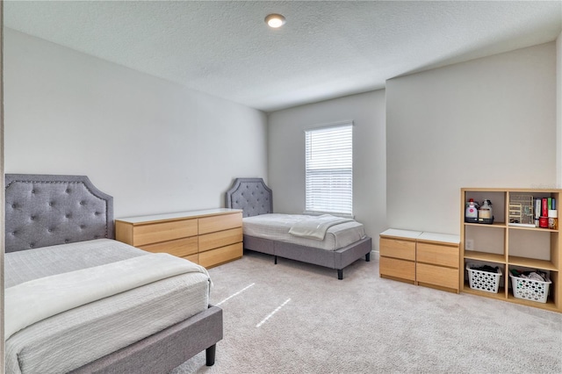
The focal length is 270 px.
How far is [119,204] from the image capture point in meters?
3.18

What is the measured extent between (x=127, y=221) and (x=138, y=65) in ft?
6.04

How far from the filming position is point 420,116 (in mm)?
3338

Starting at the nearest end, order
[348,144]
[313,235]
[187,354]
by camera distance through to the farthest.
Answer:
[187,354] → [313,235] → [348,144]

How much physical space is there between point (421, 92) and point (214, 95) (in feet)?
9.81

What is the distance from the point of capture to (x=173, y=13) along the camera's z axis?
2.16 meters

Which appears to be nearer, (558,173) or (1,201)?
(1,201)

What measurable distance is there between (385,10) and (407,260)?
247cm

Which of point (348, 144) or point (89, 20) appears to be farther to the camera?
point (348, 144)

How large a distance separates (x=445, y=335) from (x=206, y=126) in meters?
3.87

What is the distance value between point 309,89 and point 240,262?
2.75 m

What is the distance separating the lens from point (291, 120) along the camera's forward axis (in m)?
5.00

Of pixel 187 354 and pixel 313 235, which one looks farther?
pixel 313 235

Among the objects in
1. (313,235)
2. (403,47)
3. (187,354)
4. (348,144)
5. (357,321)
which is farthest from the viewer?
(348,144)

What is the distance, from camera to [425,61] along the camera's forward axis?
3039 millimetres

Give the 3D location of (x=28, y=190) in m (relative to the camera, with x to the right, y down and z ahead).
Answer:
(-2.35, 0.04, 2.48)

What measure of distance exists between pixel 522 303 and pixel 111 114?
472 cm

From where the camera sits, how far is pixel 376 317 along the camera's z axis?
2285 millimetres

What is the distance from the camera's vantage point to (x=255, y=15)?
219 centimetres

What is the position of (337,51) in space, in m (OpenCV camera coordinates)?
(0.59, -1.42, 2.79)

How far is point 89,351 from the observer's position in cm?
120

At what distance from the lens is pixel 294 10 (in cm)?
213

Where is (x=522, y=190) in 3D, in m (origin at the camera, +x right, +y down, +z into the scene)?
(2.25, 0.03, 2.49)
